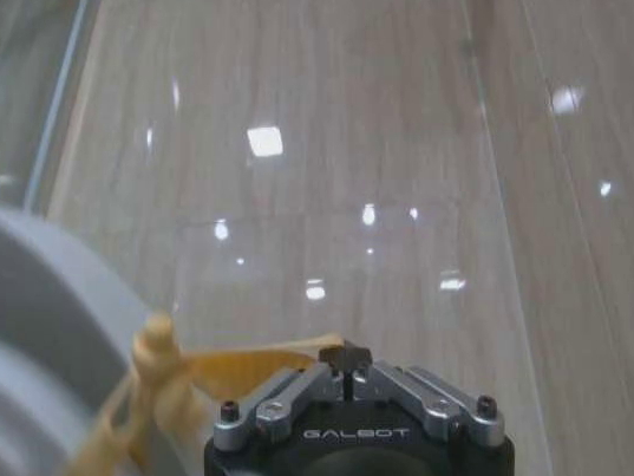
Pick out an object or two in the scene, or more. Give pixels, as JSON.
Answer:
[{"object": "strap", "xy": [250, 360]}]

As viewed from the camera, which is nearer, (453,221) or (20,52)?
(453,221)

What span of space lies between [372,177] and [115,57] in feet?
2.56

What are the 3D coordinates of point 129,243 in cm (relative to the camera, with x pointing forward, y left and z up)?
(86.0, 41.4, -1.0)

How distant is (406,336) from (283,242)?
282mm

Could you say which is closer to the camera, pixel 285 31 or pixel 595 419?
pixel 595 419

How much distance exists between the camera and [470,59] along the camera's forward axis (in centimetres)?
85.2

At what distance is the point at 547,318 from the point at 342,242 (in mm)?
368

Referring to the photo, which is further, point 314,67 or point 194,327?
point 314,67

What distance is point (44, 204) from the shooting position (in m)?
0.93

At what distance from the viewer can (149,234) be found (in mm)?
858

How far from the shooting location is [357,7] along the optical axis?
38.30 inches

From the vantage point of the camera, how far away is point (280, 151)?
2.853 feet

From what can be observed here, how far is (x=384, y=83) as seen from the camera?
0.88 meters

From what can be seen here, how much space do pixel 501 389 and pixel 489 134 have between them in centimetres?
38.9

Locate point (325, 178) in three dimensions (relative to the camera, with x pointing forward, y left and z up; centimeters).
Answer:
(82.3, -1.8, 9.5)

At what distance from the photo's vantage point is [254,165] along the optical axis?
34.21 inches

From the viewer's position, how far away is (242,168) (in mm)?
873
